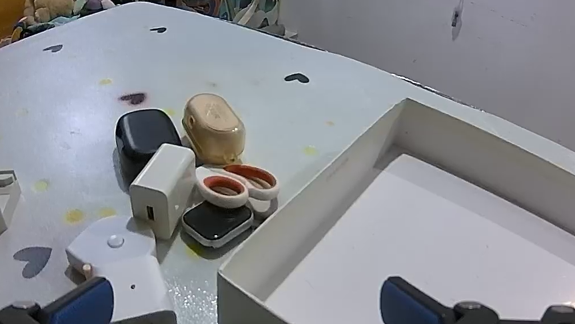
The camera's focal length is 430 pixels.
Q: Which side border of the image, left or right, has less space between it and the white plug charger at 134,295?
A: left
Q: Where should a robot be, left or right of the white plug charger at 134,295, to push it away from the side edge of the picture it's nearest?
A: left
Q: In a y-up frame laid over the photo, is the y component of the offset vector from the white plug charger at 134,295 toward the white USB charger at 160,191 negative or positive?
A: positive
